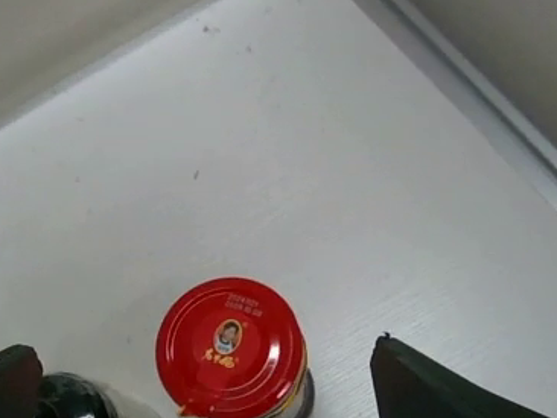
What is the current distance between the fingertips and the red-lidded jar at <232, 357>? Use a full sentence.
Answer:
Measured at the fingertips, my distance to the red-lidded jar at <232, 357> is 11.2cm.
